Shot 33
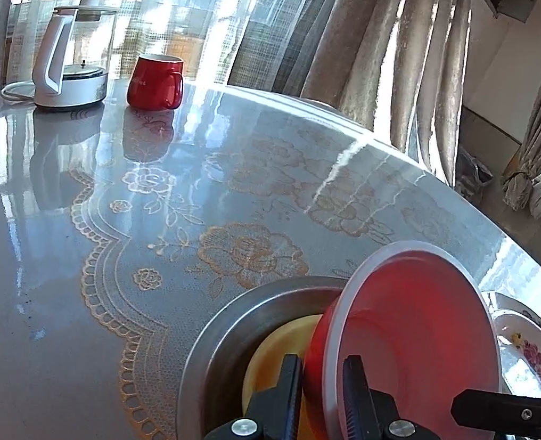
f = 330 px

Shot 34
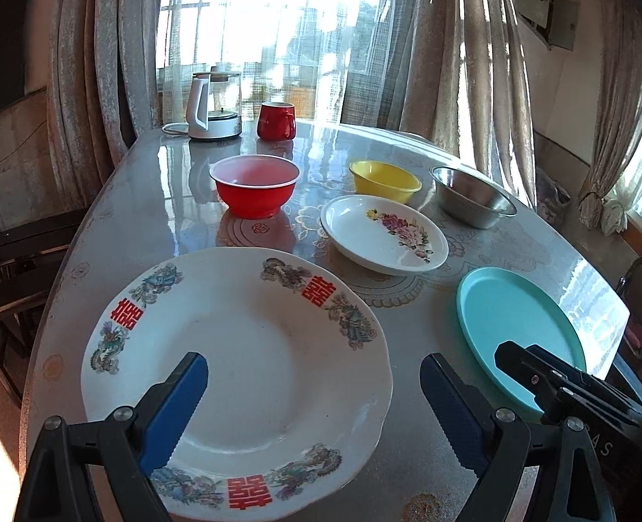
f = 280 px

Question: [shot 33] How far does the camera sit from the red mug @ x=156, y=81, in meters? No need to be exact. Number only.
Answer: 0.46

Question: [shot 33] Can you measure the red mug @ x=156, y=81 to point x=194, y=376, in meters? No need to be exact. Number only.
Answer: 0.47

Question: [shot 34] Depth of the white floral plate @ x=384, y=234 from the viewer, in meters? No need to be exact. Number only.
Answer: 0.34

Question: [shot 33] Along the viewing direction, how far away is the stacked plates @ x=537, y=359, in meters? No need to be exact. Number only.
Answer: 0.23

